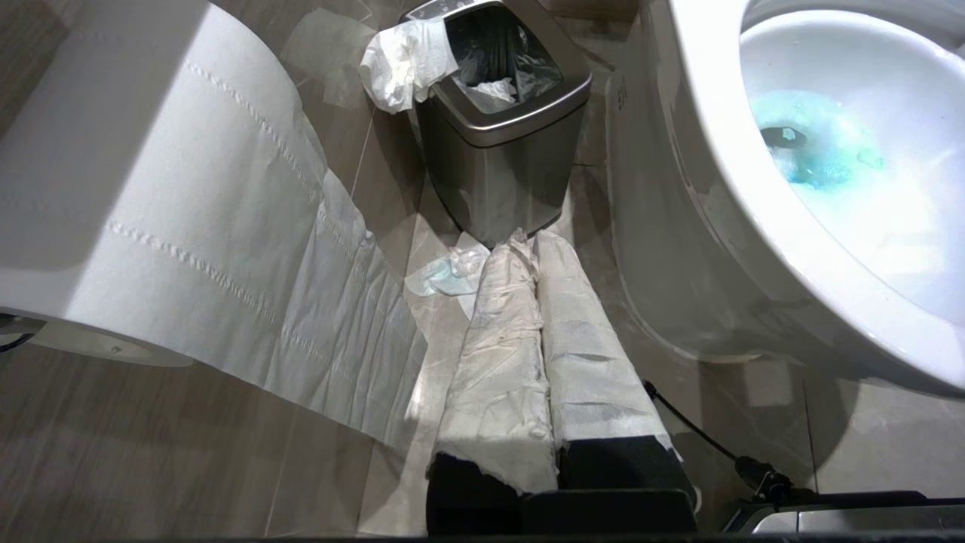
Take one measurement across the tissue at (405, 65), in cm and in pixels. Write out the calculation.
Actual span ≈ 10.6 cm
Opposite edges: (362, 80), (450, 51)
Apparent span = √((450 − 362)² + (80 − 51)²) = 93 px
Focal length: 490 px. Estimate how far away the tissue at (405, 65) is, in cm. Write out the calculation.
Depth = focal length × actual span ÷ apparent span = 490 × 10.6 ÷ 93 = 55.8 cm
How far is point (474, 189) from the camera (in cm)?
66.0
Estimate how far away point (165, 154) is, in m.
0.132
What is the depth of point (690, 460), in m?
0.676
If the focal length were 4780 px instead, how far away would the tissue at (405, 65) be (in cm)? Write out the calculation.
Depth = focal length × actual span ÷ apparent span = 4780 × 10.6 ÷ 93 = 544.8 cm
